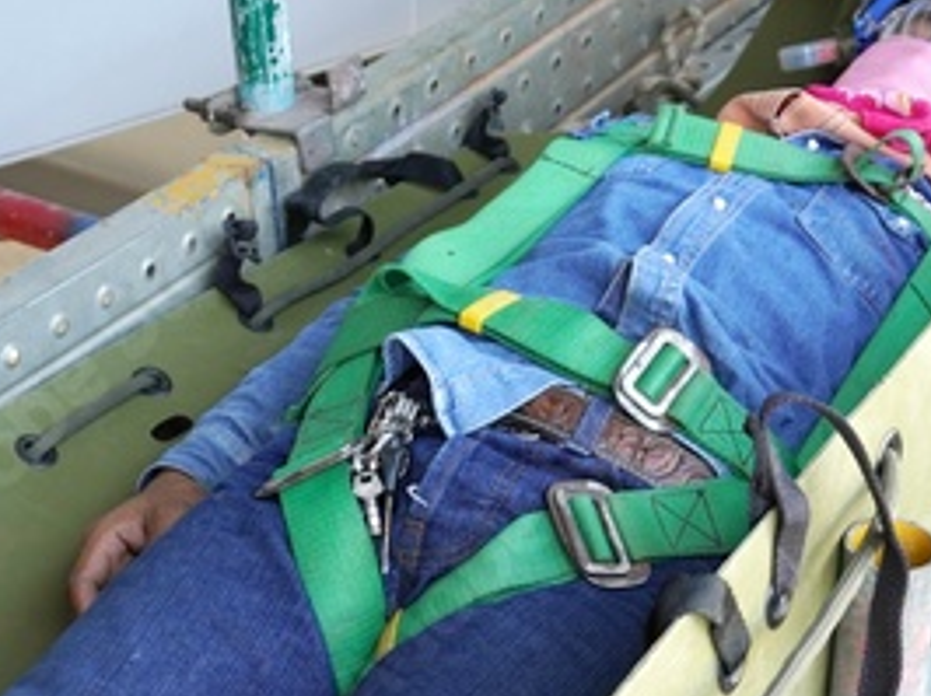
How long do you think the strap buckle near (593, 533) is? 0.07m.
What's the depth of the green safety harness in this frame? 1.70m.
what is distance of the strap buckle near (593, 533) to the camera 1.64m.
